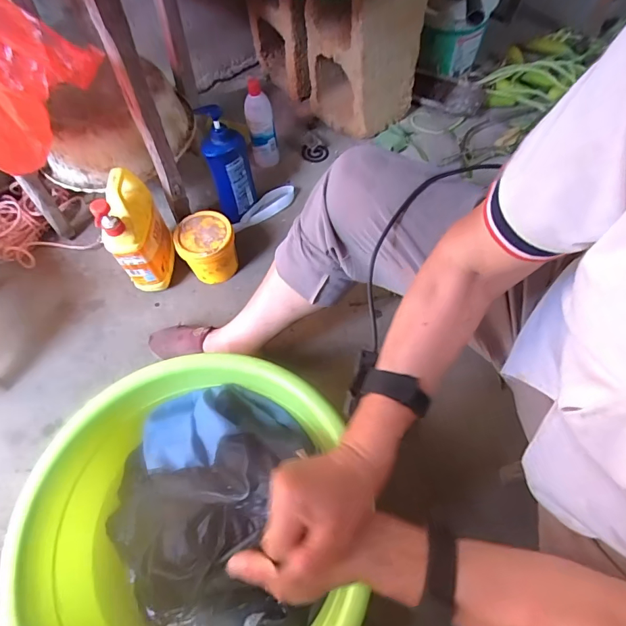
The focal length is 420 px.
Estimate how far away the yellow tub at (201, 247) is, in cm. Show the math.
Edges: (206, 210), (207, 284)
Physical size ≈ 14.9 cm
Size in pixels = sqrt((207 - 206)^2 + (284 - 210)^2) = 74 px
Depth = focal length * physical size / size in pixels = 420 * 14.9 / 74 = 84.6 cm
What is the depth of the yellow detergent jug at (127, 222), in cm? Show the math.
Edges: (109, 173), (167, 288)
Physical size ≈ 24.5 cm
Size in pixels = sqrt((167 - 109)^2 + (288 - 173)^2) = 129 px
Depth = focal length * physical size / size in pixels = 420 * 24.5 / 129 = 79.8 cm
